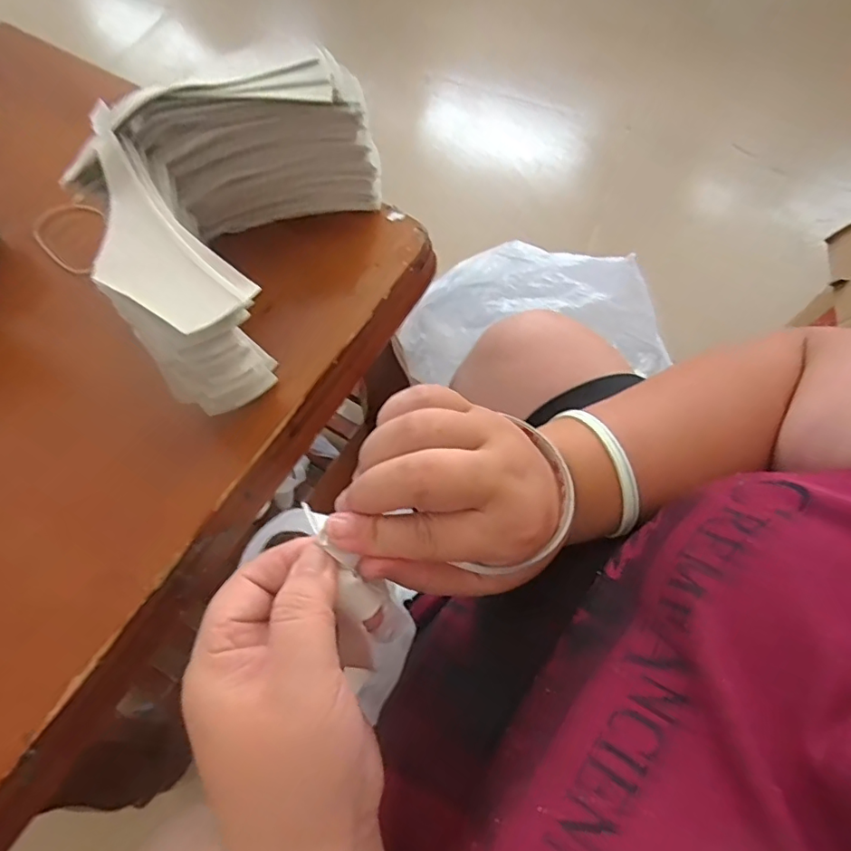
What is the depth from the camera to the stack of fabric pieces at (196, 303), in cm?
42.5
